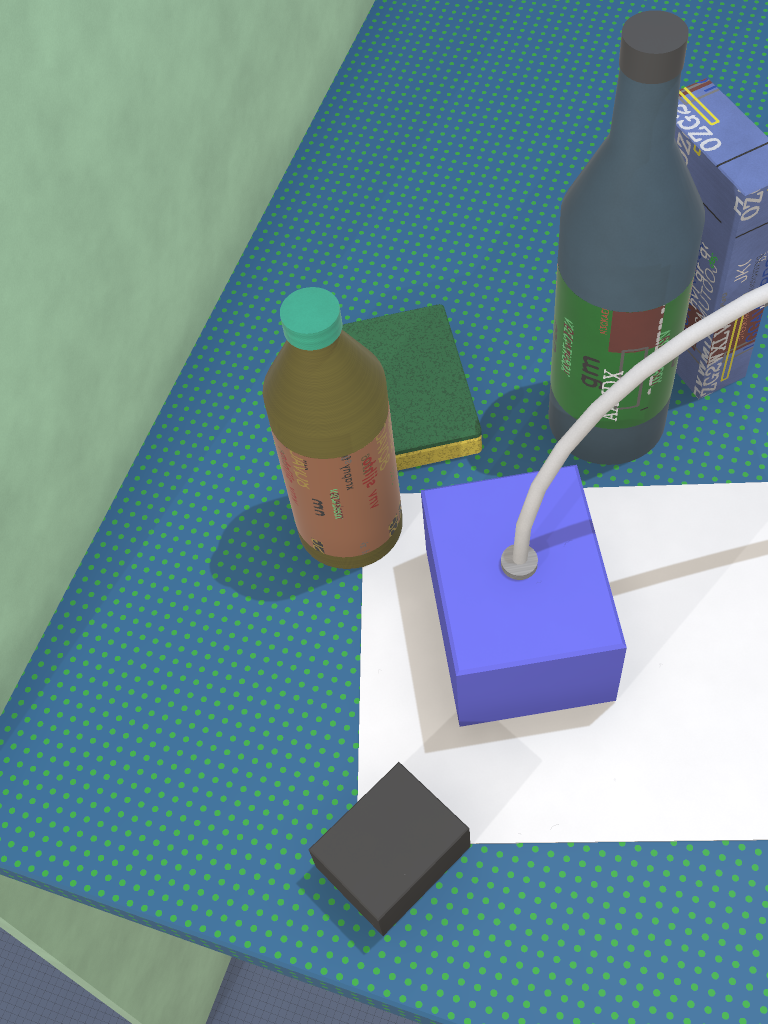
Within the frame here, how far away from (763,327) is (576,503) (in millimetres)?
243

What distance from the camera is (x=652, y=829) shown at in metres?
0.695

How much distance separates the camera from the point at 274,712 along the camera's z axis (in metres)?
0.748

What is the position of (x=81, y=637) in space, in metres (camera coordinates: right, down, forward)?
(-0.185, 0.077, 0.783)

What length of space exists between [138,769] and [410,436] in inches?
10.37

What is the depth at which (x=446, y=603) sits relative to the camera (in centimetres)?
69.2

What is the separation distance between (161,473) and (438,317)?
212 mm

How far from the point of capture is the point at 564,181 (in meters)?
0.952

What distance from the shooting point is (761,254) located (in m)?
0.738

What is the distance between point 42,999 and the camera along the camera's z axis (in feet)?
4.550

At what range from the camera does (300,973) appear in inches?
26.48

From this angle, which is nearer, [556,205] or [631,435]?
[631,435]

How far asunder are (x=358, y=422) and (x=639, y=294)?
164 millimetres

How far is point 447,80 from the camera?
1019 millimetres

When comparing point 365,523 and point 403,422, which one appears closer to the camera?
point 365,523

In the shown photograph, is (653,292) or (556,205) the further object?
(556,205)

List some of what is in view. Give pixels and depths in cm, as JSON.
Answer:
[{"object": "sponge", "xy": [422, 385], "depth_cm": 83.3}]

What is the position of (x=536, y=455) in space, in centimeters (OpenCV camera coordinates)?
(9.9, -3.7, 82.7)
